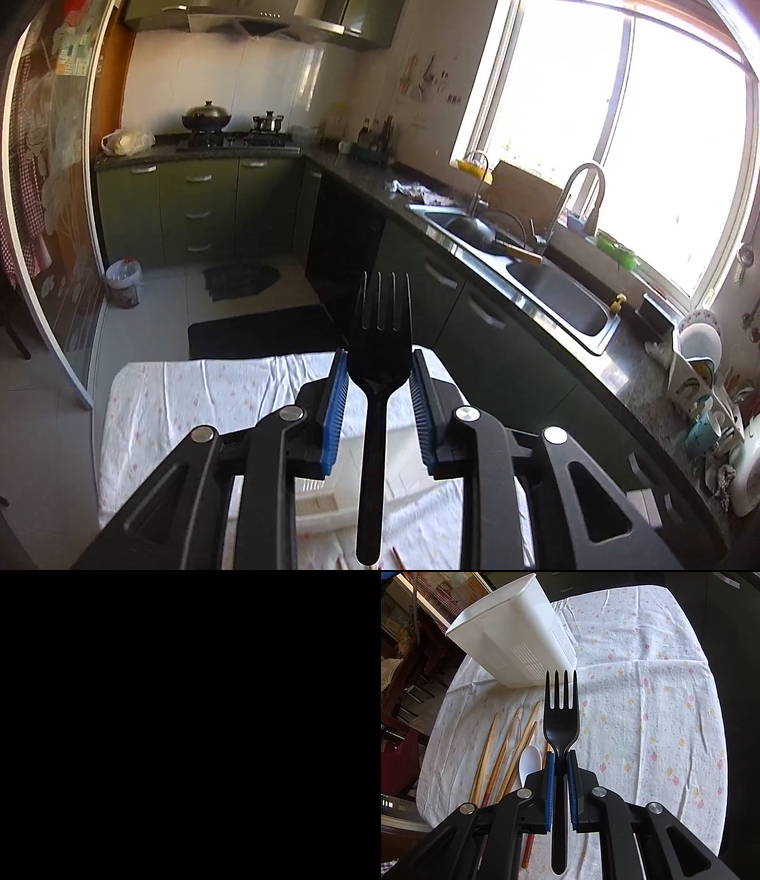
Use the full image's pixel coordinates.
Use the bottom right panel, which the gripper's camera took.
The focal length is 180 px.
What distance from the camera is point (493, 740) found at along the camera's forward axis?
0.28 metres

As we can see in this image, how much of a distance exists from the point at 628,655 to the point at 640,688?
0.202ft

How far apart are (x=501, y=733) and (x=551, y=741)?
18.6cm

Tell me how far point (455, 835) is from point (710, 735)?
23.8 cm

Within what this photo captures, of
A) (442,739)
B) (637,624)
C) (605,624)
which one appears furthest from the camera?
(442,739)

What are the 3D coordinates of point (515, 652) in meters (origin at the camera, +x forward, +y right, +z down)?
(0.215, -0.070, -0.094)

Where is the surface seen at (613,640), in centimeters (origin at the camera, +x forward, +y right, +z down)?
(27.4, 7.4, -14.0)

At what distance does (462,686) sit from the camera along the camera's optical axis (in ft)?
1.28

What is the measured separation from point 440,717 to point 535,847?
1.294 feet

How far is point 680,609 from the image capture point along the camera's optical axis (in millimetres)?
249

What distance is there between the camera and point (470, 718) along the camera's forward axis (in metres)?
0.33

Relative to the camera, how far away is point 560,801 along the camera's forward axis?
0.10 meters

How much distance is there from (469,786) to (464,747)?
3.26 inches

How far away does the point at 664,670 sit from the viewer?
0.719 ft

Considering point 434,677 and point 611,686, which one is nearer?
point 611,686

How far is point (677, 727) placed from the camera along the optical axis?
0.619 feet

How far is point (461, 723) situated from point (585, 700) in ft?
0.88

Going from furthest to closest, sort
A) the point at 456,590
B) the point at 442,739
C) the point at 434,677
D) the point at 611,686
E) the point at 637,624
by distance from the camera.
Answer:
the point at 434,677
the point at 456,590
the point at 442,739
the point at 637,624
the point at 611,686

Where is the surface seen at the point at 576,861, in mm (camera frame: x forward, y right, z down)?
(169, 10, 156)

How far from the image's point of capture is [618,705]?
0.750 ft

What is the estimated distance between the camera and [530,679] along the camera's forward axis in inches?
10.82

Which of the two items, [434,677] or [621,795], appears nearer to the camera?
[621,795]

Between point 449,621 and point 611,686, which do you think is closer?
point 611,686
